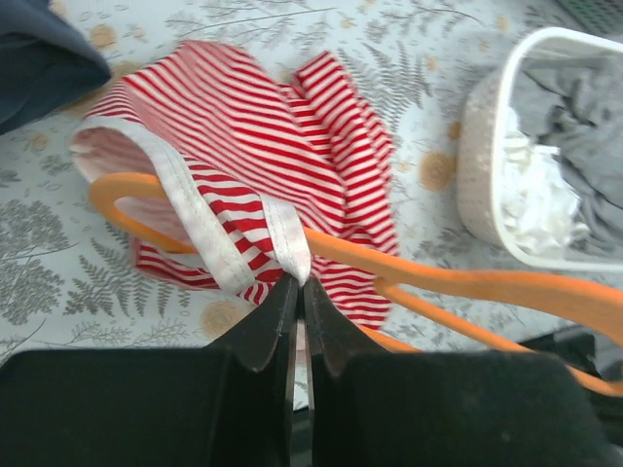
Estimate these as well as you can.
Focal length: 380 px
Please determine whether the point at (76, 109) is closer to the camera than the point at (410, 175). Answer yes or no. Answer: Yes
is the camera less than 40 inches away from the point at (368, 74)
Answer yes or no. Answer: Yes
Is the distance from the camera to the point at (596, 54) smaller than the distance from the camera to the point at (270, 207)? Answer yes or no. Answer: No
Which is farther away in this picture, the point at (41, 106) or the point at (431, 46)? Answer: The point at (431, 46)
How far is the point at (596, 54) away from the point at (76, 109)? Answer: 20.5 inches
